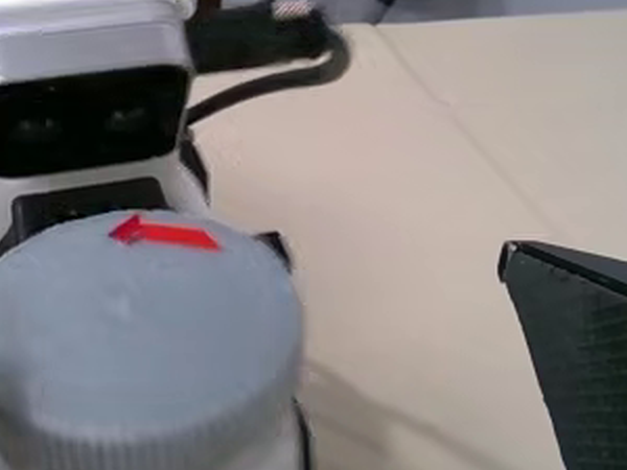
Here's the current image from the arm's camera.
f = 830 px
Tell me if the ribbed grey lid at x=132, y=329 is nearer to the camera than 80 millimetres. No
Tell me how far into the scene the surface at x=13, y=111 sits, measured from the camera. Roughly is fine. Approximately 14 centimetres
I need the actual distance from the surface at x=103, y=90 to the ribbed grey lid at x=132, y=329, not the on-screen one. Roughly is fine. Approximately 6 centimetres
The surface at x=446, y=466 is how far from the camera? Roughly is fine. Approximately 33 centimetres
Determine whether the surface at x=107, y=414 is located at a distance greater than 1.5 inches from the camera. Yes
